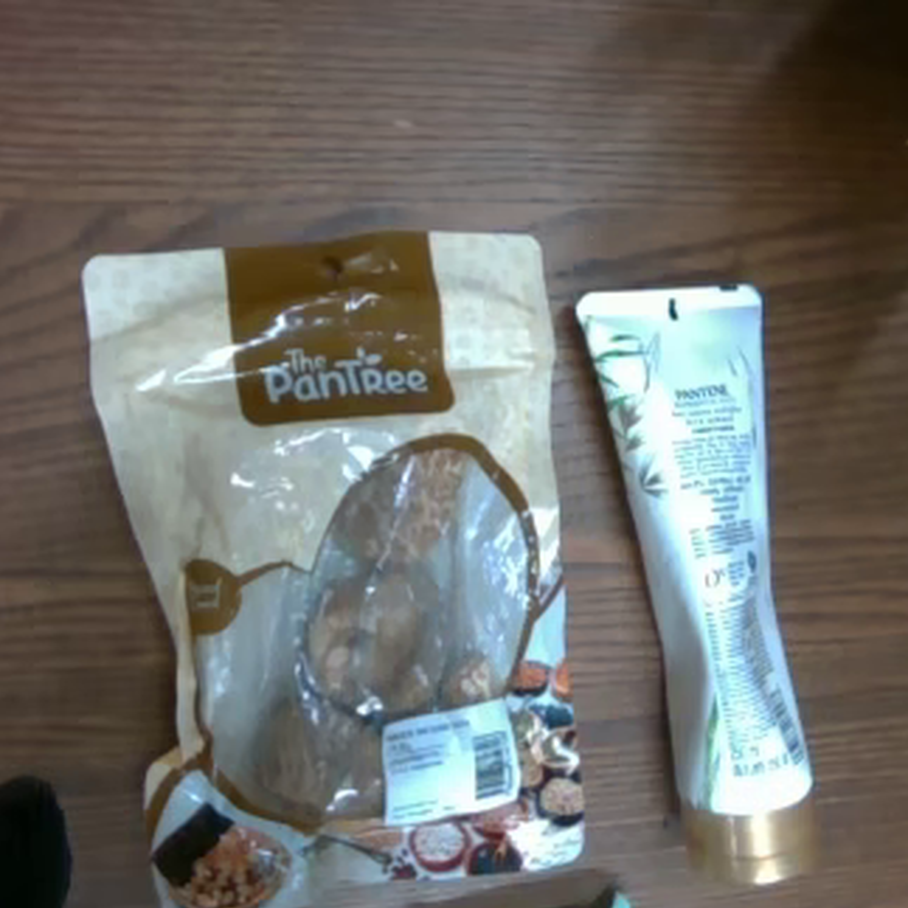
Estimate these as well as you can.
Q: Would a 30 cm advance of the TCP along its approach vector fall short of the printed barcode at 493,785? Return a boolean.
A: False
Q: Which way should the end effector shift to line up with the printed white label at 451,749, left or right?
A: Left
Q: What distance is the gold cap at 749,847 from the robot's fingertips?
A: 24.3 cm
Q: Which way must you shift to be aligned with the printed barcode at 493,785: left or right?
A: Left
Q: Project the fingertip-to-package at 324,375 vector onto the approach axis: how long is it?
A: 21.4 cm
